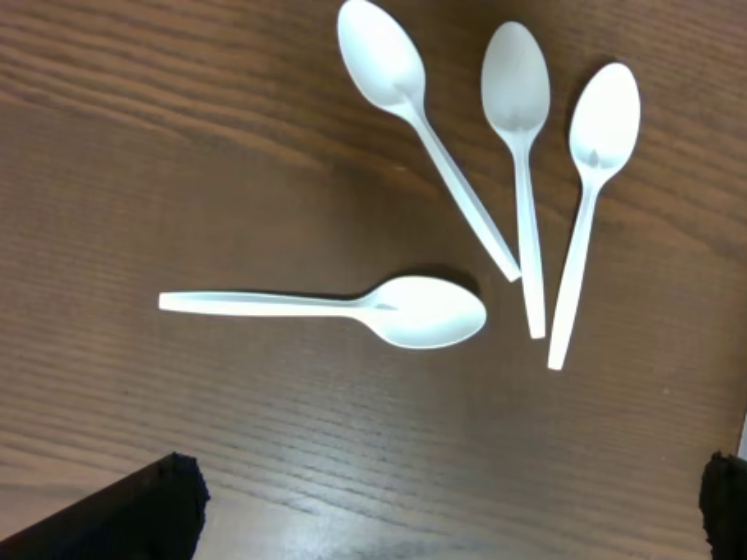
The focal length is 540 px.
Operator: How far does the TCP still need to travel forward to reach the level of the white spoon located at (419, 311)? Tell me briefly.
Robot: About 17.8 centimetres.
Operator: How far left or right of the fingertips is the white spoon located at (419, 311)? Tell me briefly.
Robot: Roughly 1.4 centimetres to the left.
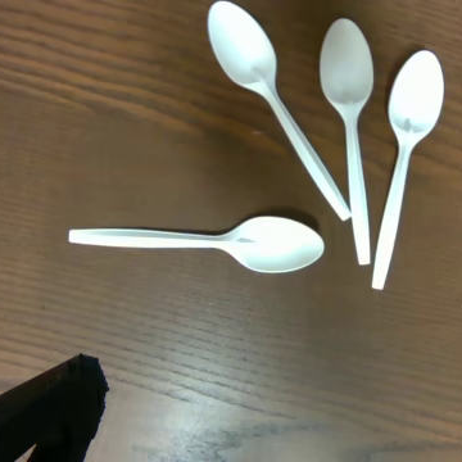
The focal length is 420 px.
Operator: How far does the TCP still need to travel forward to reach the level of the white spoon located at (275, 245)? Tell me briefly.
Robot: About 17.8 centimetres.
Operator: How far left or right of the fingertips is the white spoon located at (275, 245)? Tell me briefly.
Robot: Roughly 1.3 centimetres to the left.
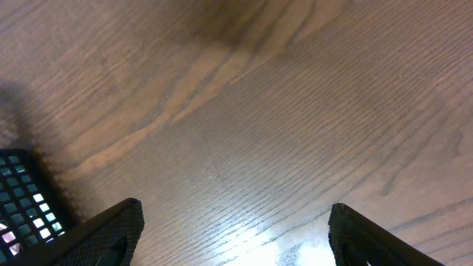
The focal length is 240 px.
Operator: How far does the TCP still need to travel forward to reach the level of the black basket located at (37, 220)? Tell me briefly.
Robot: About 10.6 centimetres.
Operator: How far left or right of the fingertips is the black basket located at (37, 220)? Tell me briefly.
Robot: Roughly 19.8 centimetres to the left.
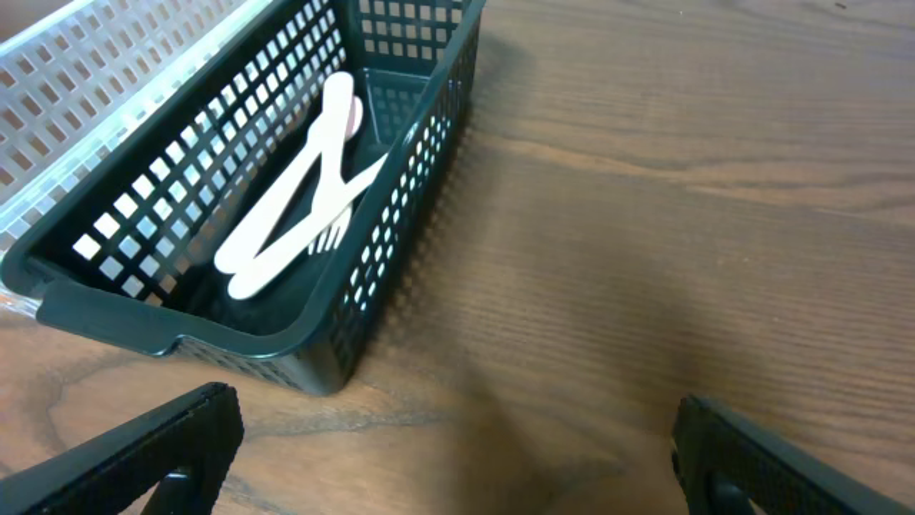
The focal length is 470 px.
Operator: How far does the TCP still need to travel forward to reach the level of the white plastic fork located at (338, 85)? Tell me briefly.
Robot: About 28.9 centimetres.
Operator: How far left or right of the fingertips is the black basket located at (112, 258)? Tell me briefly.
Robot: Roughly 15.7 centimetres to the left.
